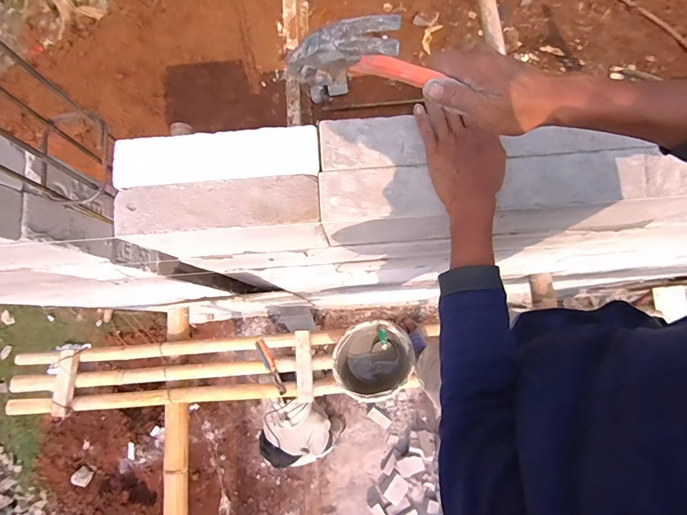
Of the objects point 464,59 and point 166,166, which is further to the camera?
point 166,166

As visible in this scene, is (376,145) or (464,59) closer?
(464,59)

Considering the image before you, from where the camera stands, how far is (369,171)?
537 mm

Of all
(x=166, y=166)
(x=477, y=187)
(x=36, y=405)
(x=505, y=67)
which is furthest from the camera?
(x=36, y=405)

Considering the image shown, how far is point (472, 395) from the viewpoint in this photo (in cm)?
36.8

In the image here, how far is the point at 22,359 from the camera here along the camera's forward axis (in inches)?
59.48

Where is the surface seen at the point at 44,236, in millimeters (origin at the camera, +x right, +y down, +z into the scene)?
(-447, -31, 563)

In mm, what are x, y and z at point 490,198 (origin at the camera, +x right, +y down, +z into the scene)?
(194, -78, 498)

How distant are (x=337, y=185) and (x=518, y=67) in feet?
0.85

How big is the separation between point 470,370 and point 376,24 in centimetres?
32.8

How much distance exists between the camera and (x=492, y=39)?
1880 millimetres

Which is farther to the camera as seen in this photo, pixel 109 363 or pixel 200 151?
pixel 109 363

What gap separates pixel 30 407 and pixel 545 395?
1.86 m

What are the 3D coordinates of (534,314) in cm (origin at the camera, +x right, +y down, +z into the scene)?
(29.4, 8.8, 57.7)

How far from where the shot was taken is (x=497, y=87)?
1.174ft

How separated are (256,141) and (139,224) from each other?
20.4cm

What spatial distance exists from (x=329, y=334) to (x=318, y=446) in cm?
85.9

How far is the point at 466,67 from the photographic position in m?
0.36

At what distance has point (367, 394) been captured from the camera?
127.8 centimetres

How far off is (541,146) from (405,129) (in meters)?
0.19

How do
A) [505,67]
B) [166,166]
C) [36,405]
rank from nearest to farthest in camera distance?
[505,67]
[166,166]
[36,405]

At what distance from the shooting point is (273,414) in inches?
74.01

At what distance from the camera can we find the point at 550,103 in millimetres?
363
